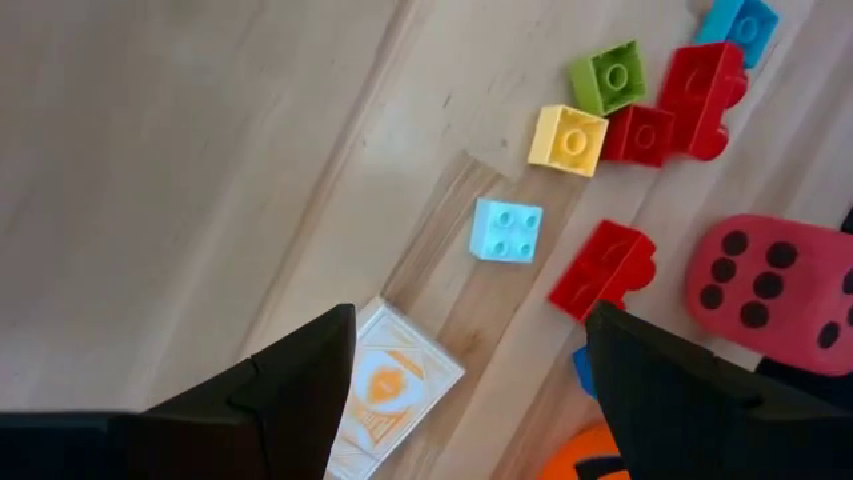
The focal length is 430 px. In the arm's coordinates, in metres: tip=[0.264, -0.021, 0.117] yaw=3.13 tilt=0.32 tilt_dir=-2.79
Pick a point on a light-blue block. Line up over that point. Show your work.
Light-blue block: at (508, 222)
Going straight down, the gripper lands at: (377, 224)
Offset right in the image: about 0.066 m
Offset up in the image: about 0.002 m
Image right, in the arm's axes = (cos(yaw), sin(yaw)) = (cos(3.13), sin(3.13)) = (-1.000, 0.012)
Image up, in the arm's axes = (-sin(yaw), cos(yaw)) = (-0.012, -1.000)
Move = offset right * image right + offset up * image up = 0.066 * (-1.000, 0.012) + 0.002 * (-0.012, -1.000) = (-0.066, -0.001) m
New position = tip + move = (0.264, -0.021) + (-0.066, -0.001) = (0.198, -0.022) m
Distance to move = sqrt((-0.066)^2 + (-0.001)^2) = 0.066 m
Already lined up (within 0.02 m)? 0.066 >= 0.02, so no
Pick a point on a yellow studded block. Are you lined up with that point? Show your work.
Yellow studded block: at (569, 128)
Going straight down, the gripper lands at: (377, 224)
Offset right in the image: about 0.103 m
Offset up in the image: about 0.050 m
Image right, in the arm's axes = (cos(yaw), sin(yaw)) = (cos(3.13), sin(3.13)) = (-1.000, 0.012)
Image up, in the arm's axes = (-sin(yaw), cos(yaw)) = (-0.012, -1.000)
Move = offset right * image right + offset up * image up = 0.103 * (-1.000, 0.012) + 0.050 * (-0.012, -1.000) = (-0.104, -0.049) m
New position = tip + move = (0.264, -0.021) + (-0.104, -0.049) = (0.160, -0.070) m
Distance to move = sqrt((-0.104)^2 + (-0.049)^2) = 0.115 m
Lined up (within 0.02 m)? 0.115 >= 0.02, so no
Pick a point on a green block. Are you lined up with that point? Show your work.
Green block: at (608, 78)
Going straight down, the gripper lands at: (377, 224)
Offset right in the image: about 0.121 m
Offset up in the image: about 0.076 m
Image right, in the arm's axes = (cos(yaw), sin(yaw)) = (cos(3.13), sin(3.13)) = (-1.000, 0.012)
Image up, in the arm's axes = (-sin(yaw), cos(yaw)) = (-0.012, -1.000)
Move = offset right * image right + offset up * image up = 0.121 * (-1.000, 0.012) + 0.076 * (-0.012, -1.000) = (-0.122, -0.075) m
New position = tip + move = (0.264, -0.021) + (-0.122, -0.075) = (0.142, -0.096) m
Distance to move = sqrt((-0.122)^2 + (-0.075)^2) = 0.143 m
Lined up (within 0.02 m)? 0.143 >= 0.02, so no
